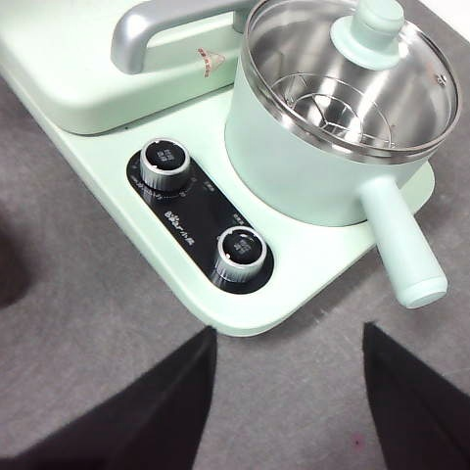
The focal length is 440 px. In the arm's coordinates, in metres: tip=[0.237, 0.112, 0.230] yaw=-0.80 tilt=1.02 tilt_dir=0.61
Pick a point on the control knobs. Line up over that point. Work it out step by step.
Control knobs: pixel (242, 249)
Going straight down, the gripper lands at: (205, 463)
Offset right in the image ≈ 0.001 m
Offset up in the image ≈ 0.115 m
Image right, in the arm's axes = (cos(yaw), sin(yaw)) = (cos(-0.80), sin(-0.80)) = (0.697, -0.717)
Image up, in the arm's axes = (-sin(yaw), cos(yaw)) = (0.717, 0.697)
Move = offset right × image right + offset up × image up = 0.001 × (0.697, -0.717) + 0.115 × (0.717, 0.697) = (0.083, 0.079) m
Target = tip + move = (0.237, 0.112) + (0.083, 0.079) = (0.320, 0.191) m
Length of the move = √(0.083² + 0.079²) = 0.115 m
Lined up before moving (within 0.02 m)? 0.115 ≥ 0.02, so no
